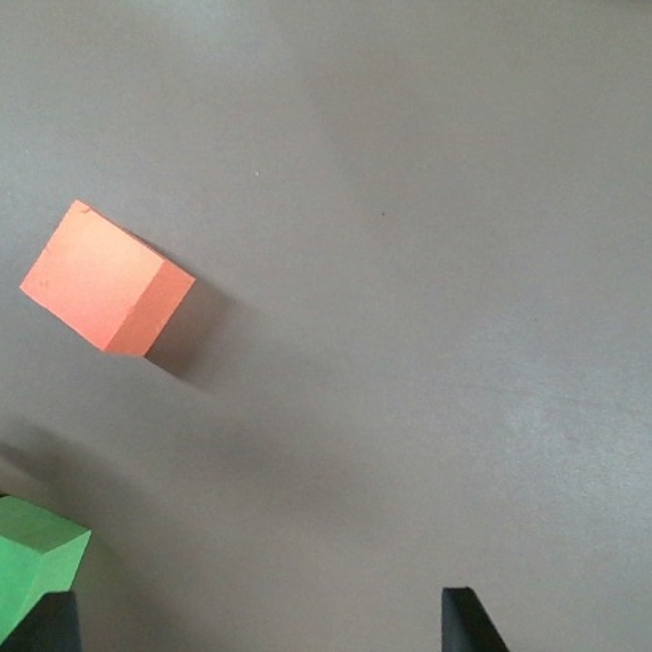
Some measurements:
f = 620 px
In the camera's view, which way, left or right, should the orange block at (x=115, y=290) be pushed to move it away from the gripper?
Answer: left
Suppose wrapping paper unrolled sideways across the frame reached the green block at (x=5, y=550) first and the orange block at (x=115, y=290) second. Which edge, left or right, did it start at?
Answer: left
